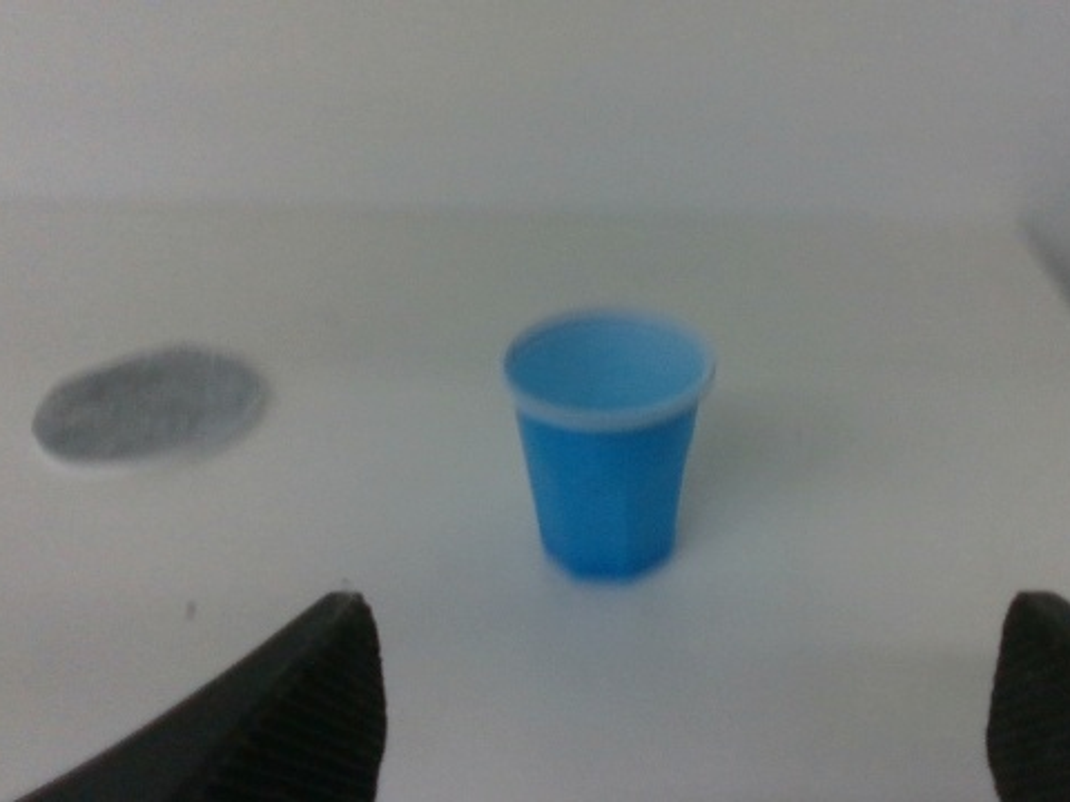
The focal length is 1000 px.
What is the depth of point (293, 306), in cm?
55.8
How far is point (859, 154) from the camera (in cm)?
59.6
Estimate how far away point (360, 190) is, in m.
0.613
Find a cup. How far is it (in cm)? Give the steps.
Location: (607, 368)
Opposite edges: (608, 308), (608, 578)
Apparent size = 578 − 308 = 270 px
Actual size ≈ 9.5 cm
Depth = focal length × actual size / apparent size = 1000 × 9.5 / 270 = 35.2 cm
